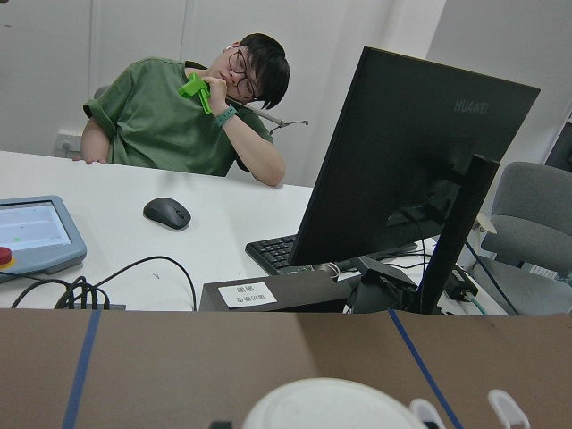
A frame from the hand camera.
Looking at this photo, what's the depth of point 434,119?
60.0 cm
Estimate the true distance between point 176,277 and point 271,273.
18.0 cm
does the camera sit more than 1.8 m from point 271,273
no
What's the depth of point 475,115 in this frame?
66.8 cm
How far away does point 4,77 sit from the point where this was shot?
195.7 cm
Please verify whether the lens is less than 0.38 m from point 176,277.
no
